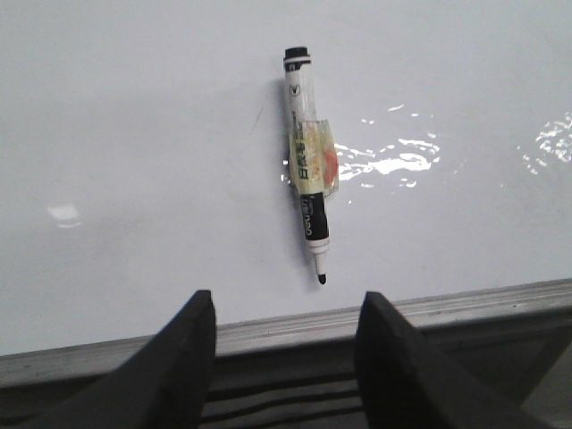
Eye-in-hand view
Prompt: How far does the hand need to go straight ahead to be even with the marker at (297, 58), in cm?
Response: Approx. 14.8 centimeters.

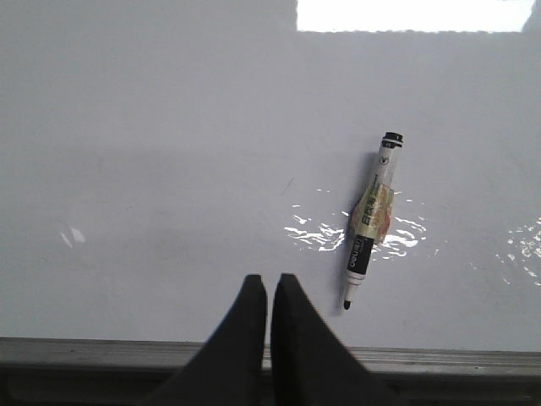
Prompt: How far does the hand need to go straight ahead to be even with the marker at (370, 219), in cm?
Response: Approx. 18.0 centimeters.

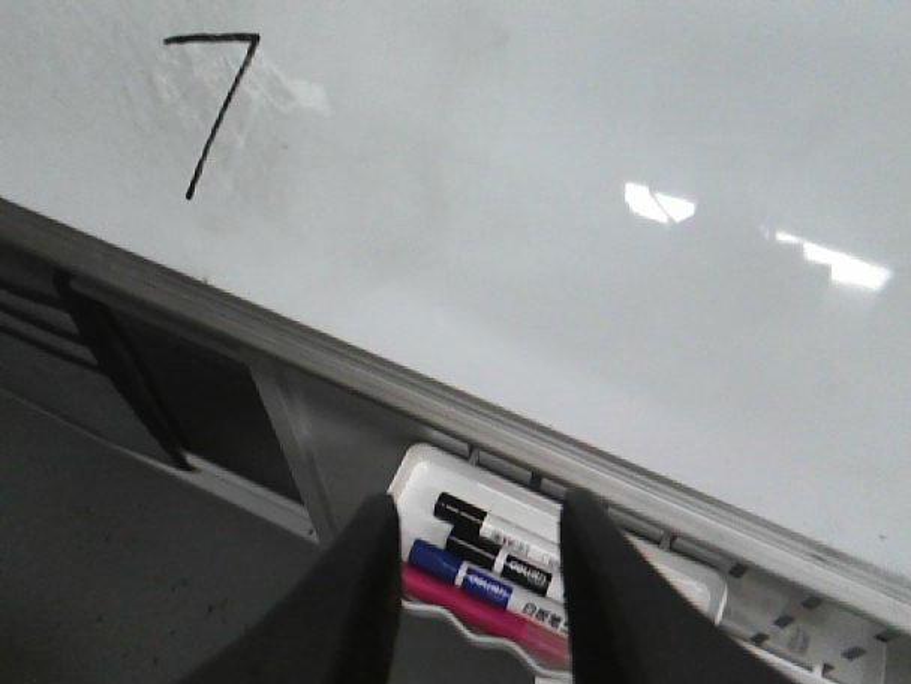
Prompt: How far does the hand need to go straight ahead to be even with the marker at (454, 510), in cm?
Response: Approx. 27.9 centimeters.

